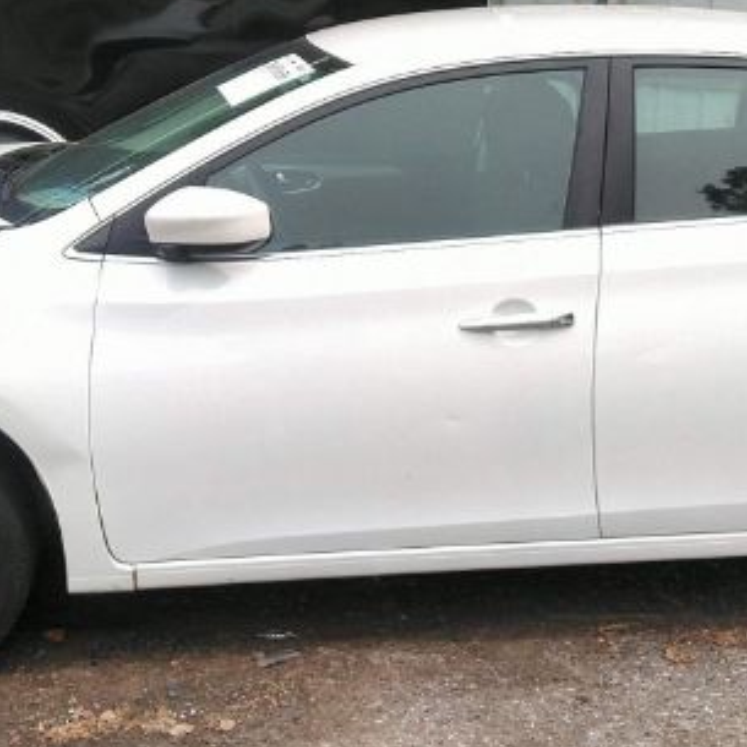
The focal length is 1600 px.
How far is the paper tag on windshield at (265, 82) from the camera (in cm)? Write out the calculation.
Endpoints: (221, 96), (309, 62)
Real span: about 25.6 cm
Apparent span = sqrt((309 - 221)^2 + (96 - 62)^2) = 94 px
Depth = focal length * real span / apparent span = 1600 * 25.6 / 94 = 435.7 cm
